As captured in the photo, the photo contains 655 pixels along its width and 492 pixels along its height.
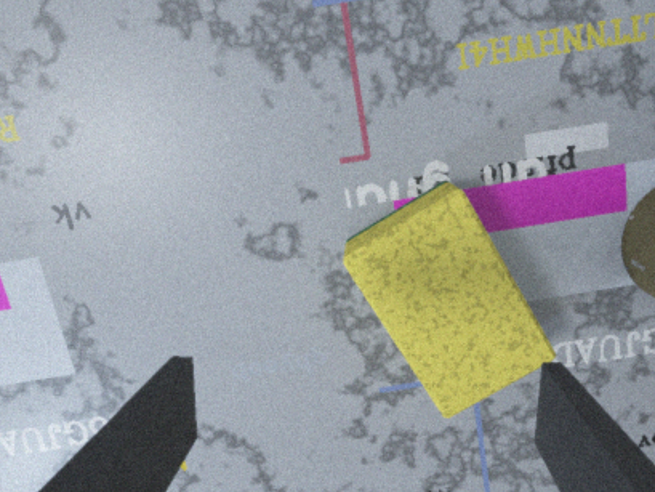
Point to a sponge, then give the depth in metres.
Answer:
[447, 298], 0.219 metres

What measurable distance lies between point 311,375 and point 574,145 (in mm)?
181

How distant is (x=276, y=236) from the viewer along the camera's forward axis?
10.07 inches

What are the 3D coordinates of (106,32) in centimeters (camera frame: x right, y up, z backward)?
(-10.0, 9.7, -23.8)

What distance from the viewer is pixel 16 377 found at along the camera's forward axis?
284 millimetres

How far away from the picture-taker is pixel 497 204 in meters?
0.244

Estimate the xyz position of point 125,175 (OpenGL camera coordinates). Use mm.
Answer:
(-97, 34, -254)

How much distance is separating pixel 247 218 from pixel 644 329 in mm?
219

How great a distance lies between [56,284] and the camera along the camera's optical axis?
27.0cm

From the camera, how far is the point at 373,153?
0.242 meters

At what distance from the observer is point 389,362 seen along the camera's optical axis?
26.9 centimetres

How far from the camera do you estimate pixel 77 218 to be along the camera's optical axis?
260 mm

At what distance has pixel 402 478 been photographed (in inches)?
11.24

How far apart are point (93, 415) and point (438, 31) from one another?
0.878 ft
